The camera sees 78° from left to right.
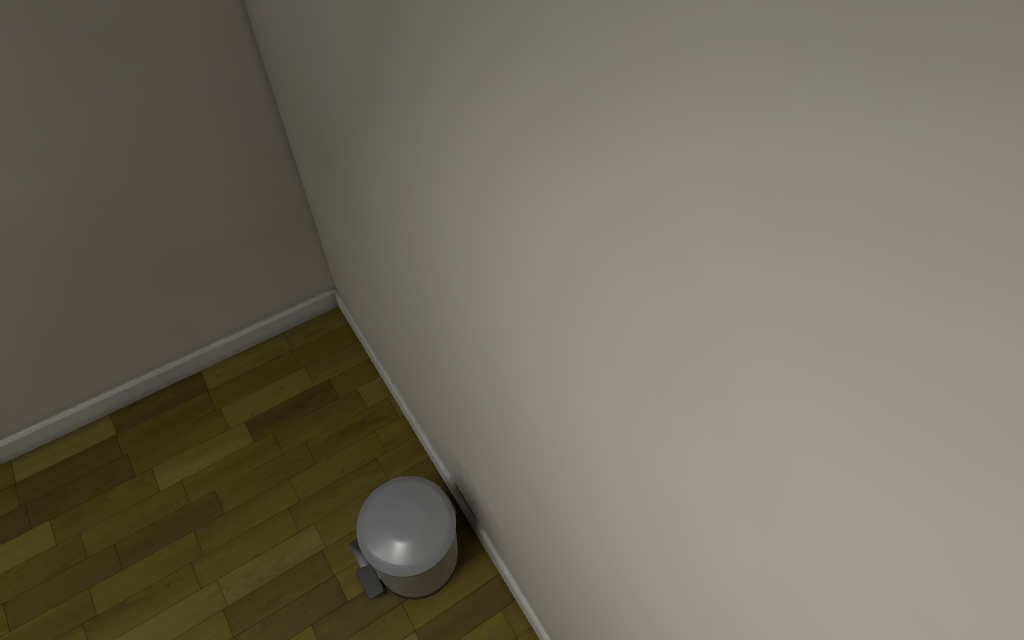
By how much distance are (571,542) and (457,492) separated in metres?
0.902

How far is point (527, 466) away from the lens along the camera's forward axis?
3.606ft

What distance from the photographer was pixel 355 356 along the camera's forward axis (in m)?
2.262

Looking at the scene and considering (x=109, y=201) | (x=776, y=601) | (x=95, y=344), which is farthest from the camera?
(x=95, y=344)

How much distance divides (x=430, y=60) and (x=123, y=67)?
1.028 meters

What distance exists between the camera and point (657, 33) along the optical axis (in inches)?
14.79

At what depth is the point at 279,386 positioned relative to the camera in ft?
7.171

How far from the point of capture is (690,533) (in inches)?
25.66

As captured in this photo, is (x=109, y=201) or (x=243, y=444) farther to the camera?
(x=243, y=444)

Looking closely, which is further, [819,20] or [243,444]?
[243,444]

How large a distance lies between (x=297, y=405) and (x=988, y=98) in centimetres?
214.6

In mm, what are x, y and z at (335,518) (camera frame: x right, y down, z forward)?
(-543, 611, 1961)

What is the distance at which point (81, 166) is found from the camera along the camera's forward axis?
1.453 m

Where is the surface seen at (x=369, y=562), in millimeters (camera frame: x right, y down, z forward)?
(-349, 594, 1561)

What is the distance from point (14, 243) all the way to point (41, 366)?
477 mm

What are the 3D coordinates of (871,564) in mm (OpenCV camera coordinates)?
(241, 164, 427)

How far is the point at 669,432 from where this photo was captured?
591 millimetres

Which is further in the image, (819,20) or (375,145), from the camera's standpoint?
(375,145)

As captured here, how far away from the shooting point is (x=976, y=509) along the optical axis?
1.096 feet

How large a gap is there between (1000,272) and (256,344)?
2.289 meters

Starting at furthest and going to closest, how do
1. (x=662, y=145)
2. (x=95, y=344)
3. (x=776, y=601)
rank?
(x=95, y=344)
(x=776, y=601)
(x=662, y=145)

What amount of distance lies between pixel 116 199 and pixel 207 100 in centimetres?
34.0

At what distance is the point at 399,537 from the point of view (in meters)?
1.566
